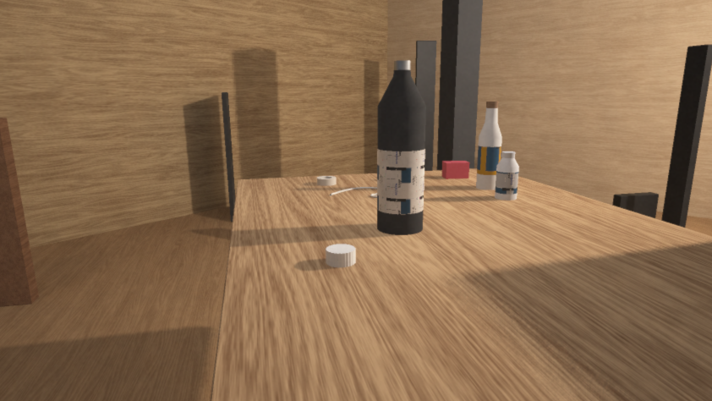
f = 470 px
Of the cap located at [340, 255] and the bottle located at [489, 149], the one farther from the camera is the bottle.
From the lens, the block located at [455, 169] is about 140 cm away.
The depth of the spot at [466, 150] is 271 cm.
